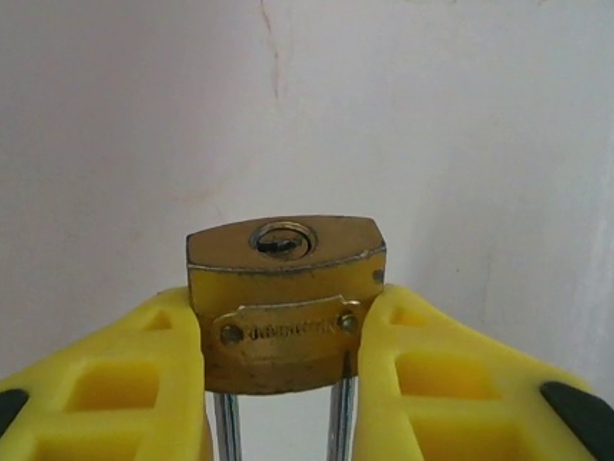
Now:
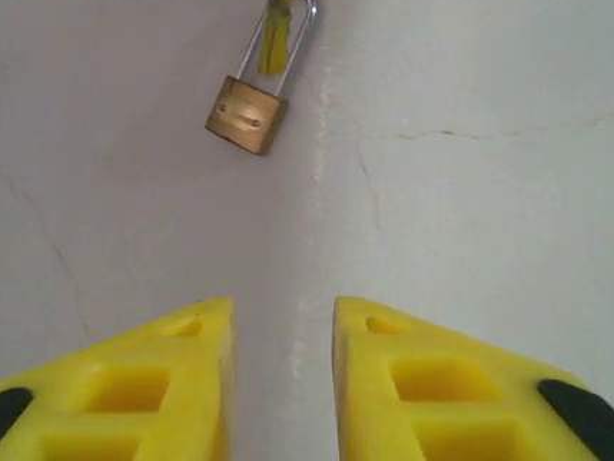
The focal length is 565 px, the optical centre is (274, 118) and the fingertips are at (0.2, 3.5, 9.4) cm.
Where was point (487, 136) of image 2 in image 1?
[423, 1]
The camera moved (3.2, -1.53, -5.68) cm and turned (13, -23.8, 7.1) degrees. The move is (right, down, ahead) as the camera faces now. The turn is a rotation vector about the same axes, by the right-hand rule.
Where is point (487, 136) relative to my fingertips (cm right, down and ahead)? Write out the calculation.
In image 1: (423, 1)
Lens distortion: small
Without the rotation = (423, 1) rotated by (-13, 23.8, -7.1) degrees = (703, 84)
Disparity in x = 703 - 487 = 216 px
Pixels from centre = 703 - 274 = 429 px
Depth = (focal length * move right - pixels from centre * move ahead) / disparity = (565 * 3.2 - 429 * (-5.68)) / 216 = (1808 - (-2436.72)) / 216 = 4244.72 / 216 = 19.7 cm
Right of the camera = (x - centre x) * depth / focal length = (487 - 274) * 19.7 / 565 = 7.4 cm
Down from the camera = (y - centre y) * depth / focal length = (136 - 118) * 19.7 / 565 = 0.6 cm
From the fingertips = (right, down, depth) - fingertips = (7.4, 0.6, 19.7) - (0.2, 3.5, 9.4) = (7.2, -2.9, 10.3) cm
Between the fingers? no
